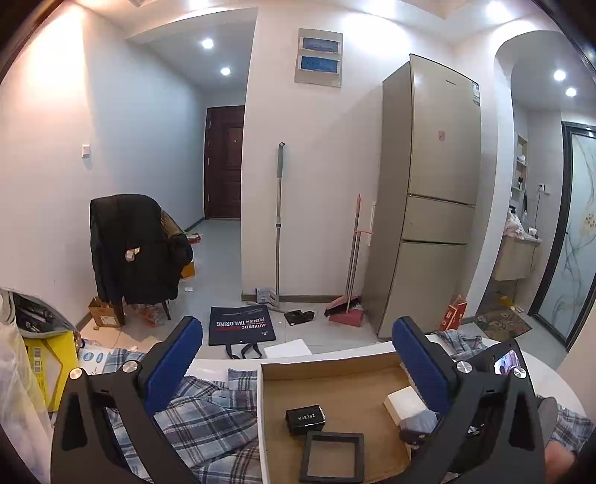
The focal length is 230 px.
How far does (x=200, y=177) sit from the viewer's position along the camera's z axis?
144.78 inches

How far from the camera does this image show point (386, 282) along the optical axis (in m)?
1.329

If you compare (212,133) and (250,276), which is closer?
(250,276)

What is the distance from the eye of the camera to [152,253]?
42.53 inches

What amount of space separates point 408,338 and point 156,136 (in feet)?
9.630

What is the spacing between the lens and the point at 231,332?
4.522 feet

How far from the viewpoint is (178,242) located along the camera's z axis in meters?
1.181

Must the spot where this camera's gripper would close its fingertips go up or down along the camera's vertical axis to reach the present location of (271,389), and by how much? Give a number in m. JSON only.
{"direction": "down", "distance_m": 0.158}

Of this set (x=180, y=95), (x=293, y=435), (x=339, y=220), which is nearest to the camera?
(x=293, y=435)

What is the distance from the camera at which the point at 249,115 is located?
1.299 m

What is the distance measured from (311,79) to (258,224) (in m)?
1.088

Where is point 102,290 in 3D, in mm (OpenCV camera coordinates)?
(-1196, 242, 1008)

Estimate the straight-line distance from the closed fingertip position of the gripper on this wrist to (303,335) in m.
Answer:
1.375

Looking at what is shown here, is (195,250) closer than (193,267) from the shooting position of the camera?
No

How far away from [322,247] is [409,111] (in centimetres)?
107.1

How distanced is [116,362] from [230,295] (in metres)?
1.572

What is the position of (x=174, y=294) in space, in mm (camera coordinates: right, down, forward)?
(-797, 280, 1312)

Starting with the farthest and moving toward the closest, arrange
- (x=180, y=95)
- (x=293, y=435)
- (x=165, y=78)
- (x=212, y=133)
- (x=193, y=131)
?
(x=212, y=133), (x=193, y=131), (x=180, y=95), (x=165, y=78), (x=293, y=435)

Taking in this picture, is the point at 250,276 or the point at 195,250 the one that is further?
the point at 195,250

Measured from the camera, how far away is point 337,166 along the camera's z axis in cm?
144.5

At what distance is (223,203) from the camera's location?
3.999 meters

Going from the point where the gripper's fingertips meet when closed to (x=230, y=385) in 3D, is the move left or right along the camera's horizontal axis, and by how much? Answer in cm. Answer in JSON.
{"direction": "left", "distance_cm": 9.5}

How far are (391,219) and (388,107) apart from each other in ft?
2.460

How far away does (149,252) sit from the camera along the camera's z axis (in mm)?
1069

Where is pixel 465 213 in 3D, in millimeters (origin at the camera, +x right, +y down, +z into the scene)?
(986, -226, 1075)

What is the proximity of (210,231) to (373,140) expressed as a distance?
9.115 ft

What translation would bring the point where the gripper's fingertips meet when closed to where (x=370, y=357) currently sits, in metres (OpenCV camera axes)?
(0.108, 0.122, 0.170)
